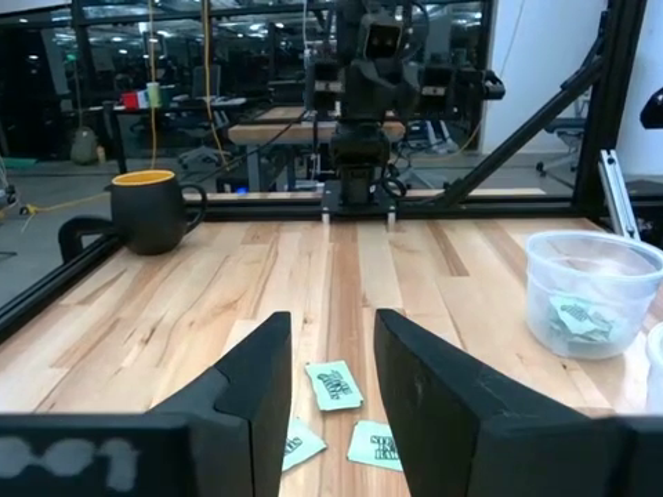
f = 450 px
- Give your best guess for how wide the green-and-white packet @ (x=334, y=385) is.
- 34 mm
